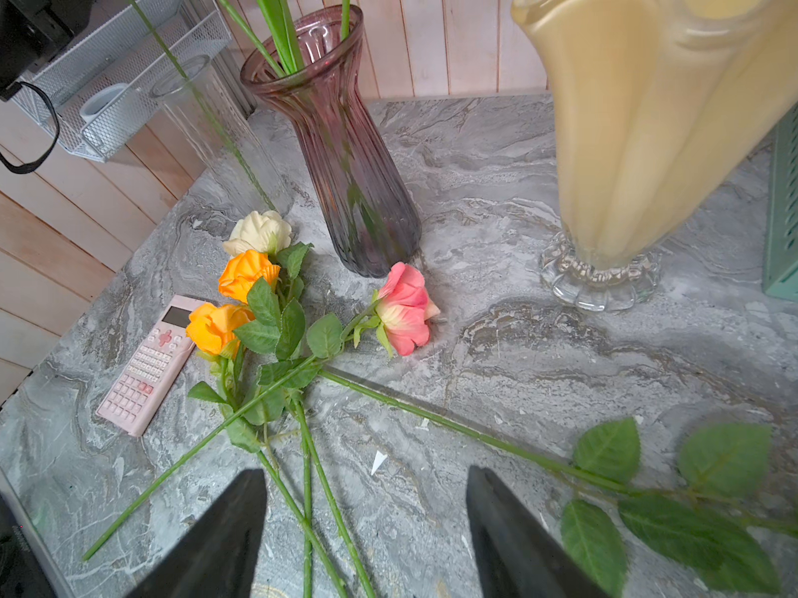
The pink calculator @ x=139, y=389 is positioned to the gripper's left.
The arm's lateral step to align the jaws with the orange rose @ x=249, y=266 is 5.5 in to the left.
To line up with the green stem @ x=299, y=407, the gripper must shift left.
